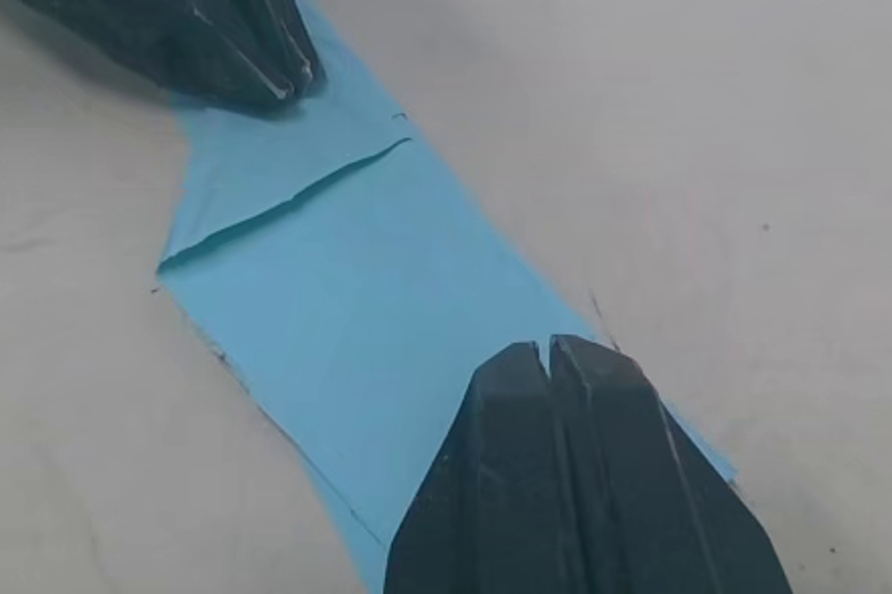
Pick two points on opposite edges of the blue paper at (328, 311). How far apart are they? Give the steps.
Real span ≈ 4.0 cm
Endpoints: (243, 384), (465, 194)
Span in the image = √((465 - 243)² + (384 - 194)²) = 292 px
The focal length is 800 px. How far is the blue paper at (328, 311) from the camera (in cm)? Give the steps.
Depth = focal length × real span / span in the image = 800 × 4.0 / 292 = 11.0 cm
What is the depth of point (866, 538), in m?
0.092
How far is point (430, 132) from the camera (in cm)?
12.0
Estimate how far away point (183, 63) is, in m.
0.118
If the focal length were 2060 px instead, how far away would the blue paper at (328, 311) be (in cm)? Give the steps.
Depth = focal length × real span / span in the image = 2060 × 4.0 / 292 = 28.2 cm
